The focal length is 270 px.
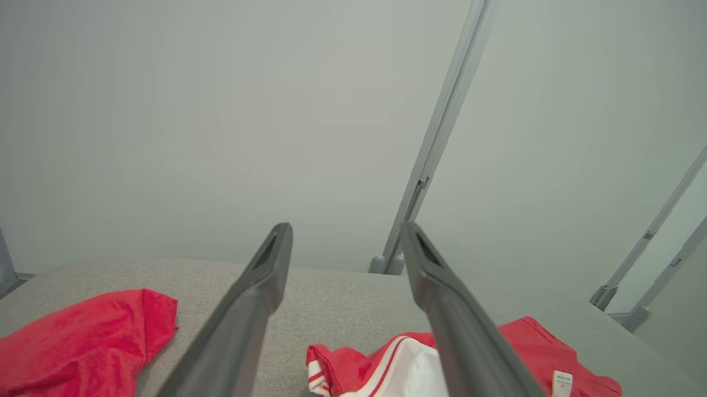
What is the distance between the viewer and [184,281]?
367 millimetres

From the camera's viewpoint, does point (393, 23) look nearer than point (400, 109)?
Yes

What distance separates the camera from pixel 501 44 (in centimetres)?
62.0

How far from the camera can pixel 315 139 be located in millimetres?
620

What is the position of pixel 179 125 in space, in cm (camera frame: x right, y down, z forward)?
(-35.8, -17.5, 54.5)

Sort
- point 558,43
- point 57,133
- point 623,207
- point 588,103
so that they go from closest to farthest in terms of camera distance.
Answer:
point 57,133 < point 558,43 < point 588,103 < point 623,207

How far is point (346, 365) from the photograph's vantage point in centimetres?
24.6

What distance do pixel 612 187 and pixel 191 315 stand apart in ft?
4.005

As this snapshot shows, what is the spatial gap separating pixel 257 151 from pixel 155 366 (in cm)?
45.3

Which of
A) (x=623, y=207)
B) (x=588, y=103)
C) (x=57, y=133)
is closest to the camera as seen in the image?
(x=57, y=133)

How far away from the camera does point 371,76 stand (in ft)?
1.936

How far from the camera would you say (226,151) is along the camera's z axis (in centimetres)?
58.7

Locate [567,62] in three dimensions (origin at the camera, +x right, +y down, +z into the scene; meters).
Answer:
(0.549, -0.385, 0.667)

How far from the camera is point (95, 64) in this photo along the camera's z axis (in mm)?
468

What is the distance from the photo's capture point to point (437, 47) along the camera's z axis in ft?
1.949

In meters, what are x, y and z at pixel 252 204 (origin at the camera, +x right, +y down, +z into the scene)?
(-0.245, -0.017, 0.651)

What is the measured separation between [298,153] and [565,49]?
717 millimetres

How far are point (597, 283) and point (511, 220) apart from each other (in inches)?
24.75

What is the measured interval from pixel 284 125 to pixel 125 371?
0.500 meters

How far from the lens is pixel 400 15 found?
551mm

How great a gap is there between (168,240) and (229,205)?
0.173 m

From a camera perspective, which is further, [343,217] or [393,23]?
[343,217]

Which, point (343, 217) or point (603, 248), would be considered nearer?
point (343, 217)
